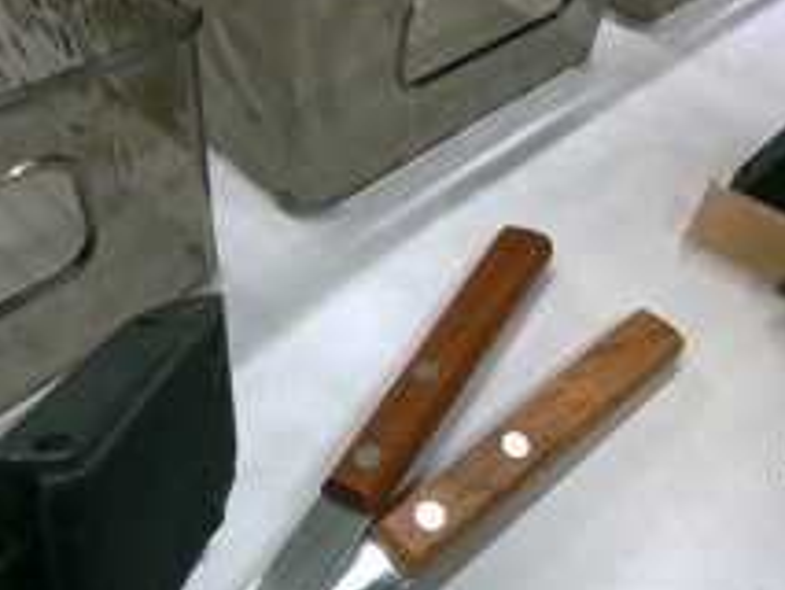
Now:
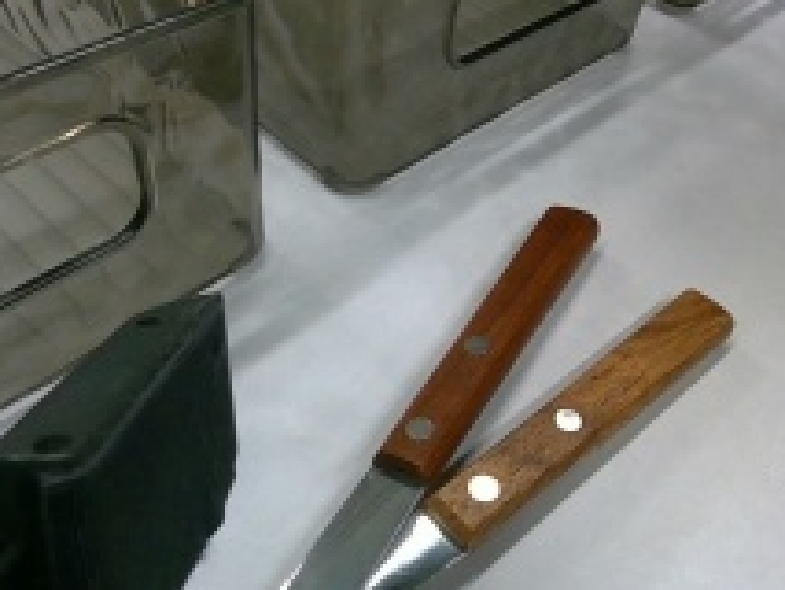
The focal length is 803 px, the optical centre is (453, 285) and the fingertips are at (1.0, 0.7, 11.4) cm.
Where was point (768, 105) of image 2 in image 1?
[725, 119]
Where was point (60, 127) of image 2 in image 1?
[9, 162]
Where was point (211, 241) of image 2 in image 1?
[165, 267]
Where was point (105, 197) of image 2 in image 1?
[59, 224]
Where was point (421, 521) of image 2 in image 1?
[368, 549]
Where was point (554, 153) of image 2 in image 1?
[511, 171]
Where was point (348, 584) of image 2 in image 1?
out of view
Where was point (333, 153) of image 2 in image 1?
[288, 175]
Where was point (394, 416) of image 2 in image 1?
[343, 444]
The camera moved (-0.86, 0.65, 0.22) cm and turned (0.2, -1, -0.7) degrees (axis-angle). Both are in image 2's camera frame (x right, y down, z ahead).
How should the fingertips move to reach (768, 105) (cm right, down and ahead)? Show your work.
In image 1: (725, 119)
Lens distortion: small
Corrected for the turn = (725, 119) rotated by (-0.2, 1, 0.7) degrees = (743, 124)
Parallax in x = 743 - 768 = -25 px
Pixels from centre = 743 - 453 = 290 px
Depth = (focal length × move right - pixels from centre × move ahead) / parallax = (803 × (-0.86) - 290 × 0.22) / (-25) = (-690.58 - 63.8) / (-25) = -754.38 / (-25) = 30.2 cm
Right of the camera = (x - centre x) × depth / focal length = (768 - 453) × 30.2 / 803 = 11.8 cm
Down from the camera = (y - centre y) × depth / focal length = (105 - 285) × 30.2 / 803 = -6.8 cm
From the fingertips = (right, down, depth) - fingertips = (11.8, -6.8, 30.2) - (1.0, 0.7, 11.4) = (10.8, -7.5, 18.8) cm
If I closed now, would that point be between the fingertips? no
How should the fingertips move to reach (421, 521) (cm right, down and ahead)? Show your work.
In image 1: (368, 549)
Lens distortion: small
Corrected for the turn = (368, 549) rotated by (-0.2, 1, 0.7) degrees = (379, 551)
Parallax in x = 379 - 421 = -42 px
Pixels from centre = 379 - 453 = -74 px
Depth = (focal length × move right - pixels from centre × move ahead) / parallax = (803 × (-0.86) - (-74) × 0.22) / (-42) = (-690.58 - (-16.28)) / (-42) = -674.3 / (-42) = 16.1 cm
Right of the camera = (x - centre x) × depth / focal length = (421 - 453) × 16.1 / 803 = -0.6 cm
Down from the camera = (y - centre y) × depth / focal length = (521 - 285) × 16.1 / 803 = 4.7 cm
From the fingertips = (right, down, depth) - fingertips = (-0.6, 4.7, 16.1) - (1.0, 0.7, 11.4) = (-1.6, 4.0, 4.7) cm
If I closed now, would that point be between the fingertips? no
